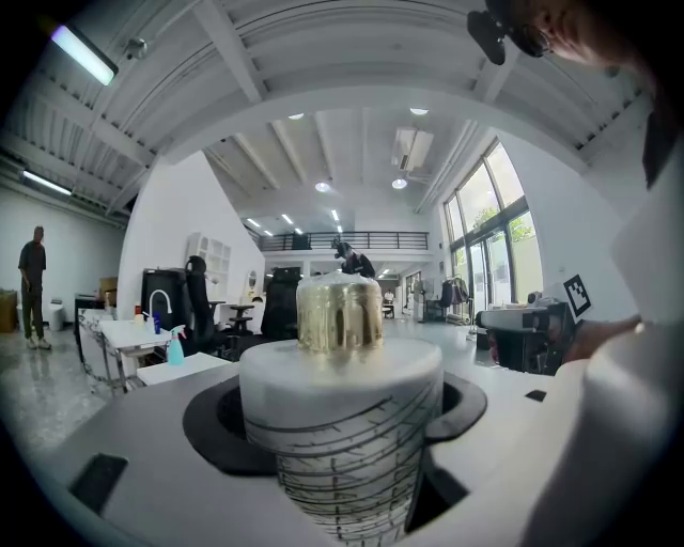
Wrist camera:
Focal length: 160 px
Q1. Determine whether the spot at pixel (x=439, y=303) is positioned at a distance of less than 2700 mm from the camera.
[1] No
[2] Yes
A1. 1

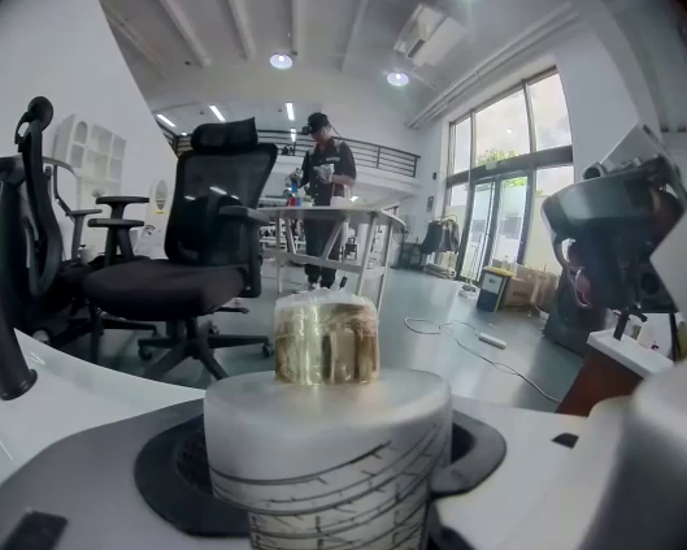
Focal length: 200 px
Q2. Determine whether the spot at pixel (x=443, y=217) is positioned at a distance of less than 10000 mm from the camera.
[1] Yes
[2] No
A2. 1

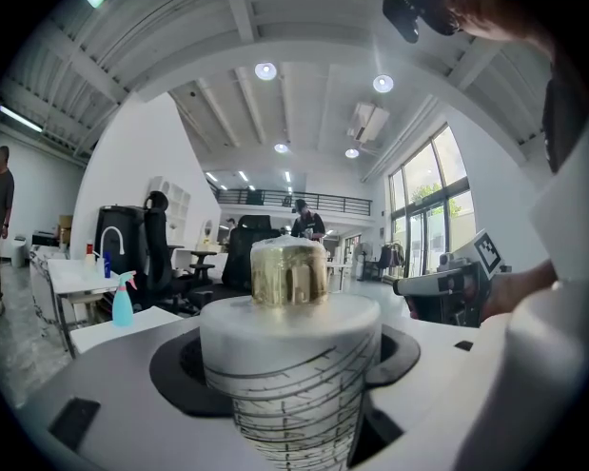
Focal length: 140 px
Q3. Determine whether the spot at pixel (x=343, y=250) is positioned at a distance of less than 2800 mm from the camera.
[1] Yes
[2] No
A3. 2

